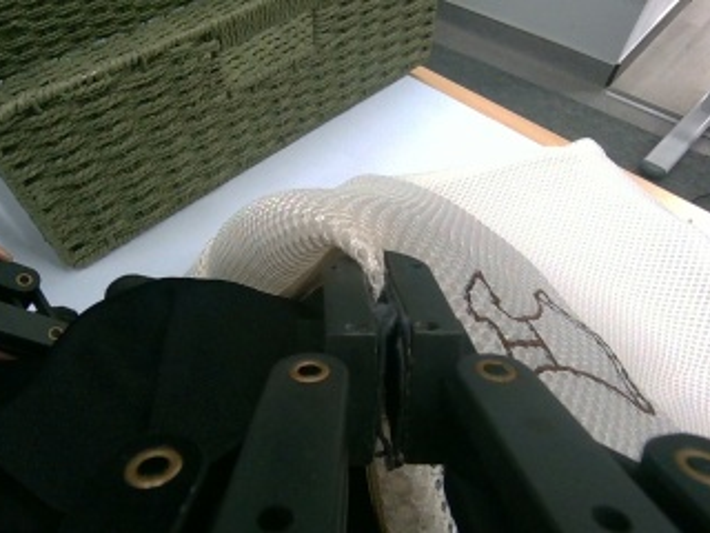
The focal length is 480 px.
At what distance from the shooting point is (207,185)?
14.12 inches

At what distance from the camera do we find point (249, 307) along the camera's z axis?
140 mm

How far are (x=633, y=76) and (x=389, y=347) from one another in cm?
181.0

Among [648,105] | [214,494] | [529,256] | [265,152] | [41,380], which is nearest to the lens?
[214,494]

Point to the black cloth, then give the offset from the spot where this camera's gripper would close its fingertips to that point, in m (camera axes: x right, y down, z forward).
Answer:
(163,343), offset (-0.057, 0.015, 0.019)

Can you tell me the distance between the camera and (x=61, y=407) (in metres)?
0.13

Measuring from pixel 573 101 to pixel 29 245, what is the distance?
1.55m

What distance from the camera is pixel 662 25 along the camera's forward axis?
1.66 metres

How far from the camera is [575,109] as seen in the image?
147.0 cm

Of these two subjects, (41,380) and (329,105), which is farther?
(329,105)

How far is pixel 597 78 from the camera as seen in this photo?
5.065 feet

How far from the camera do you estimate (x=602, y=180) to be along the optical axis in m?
0.37

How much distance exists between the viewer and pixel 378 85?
440 millimetres

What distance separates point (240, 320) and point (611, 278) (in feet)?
0.92

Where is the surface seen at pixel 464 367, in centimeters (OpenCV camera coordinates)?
(1.6, 1.5, 7.2)

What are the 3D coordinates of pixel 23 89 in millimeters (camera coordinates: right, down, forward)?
(-309, -164, 431)

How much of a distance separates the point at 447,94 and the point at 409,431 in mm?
425

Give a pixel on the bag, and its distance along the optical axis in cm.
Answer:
[531, 236], 34.6 cm

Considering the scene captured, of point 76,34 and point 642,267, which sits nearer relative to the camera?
point 642,267
